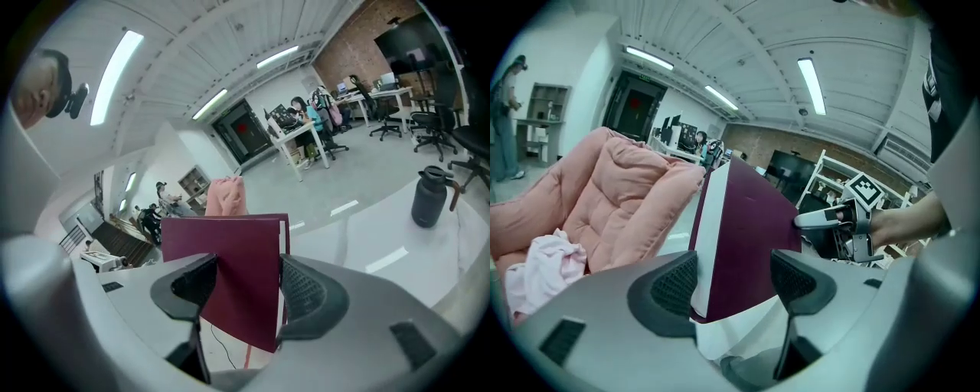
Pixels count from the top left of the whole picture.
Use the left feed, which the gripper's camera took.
Does the spot at pixel (x=207, y=151) or the spot at pixel (x=250, y=141) sit farther from the camera? -> It would be the spot at pixel (x=250, y=141).
Does the spot at pixel (x=253, y=98) or the spot at pixel (x=303, y=176) sit farther from the camera? -> It would be the spot at pixel (x=253, y=98).
Does the spot at pixel (x=269, y=105) or the spot at pixel (x=344, y=131) sit farther from the camera? -> It would be the spot at pixel (x=269, y=105).
From the camera's point of view, is the spot at pixel (x=262, y=100) more than 300 cm away? Yes or no? -> yes
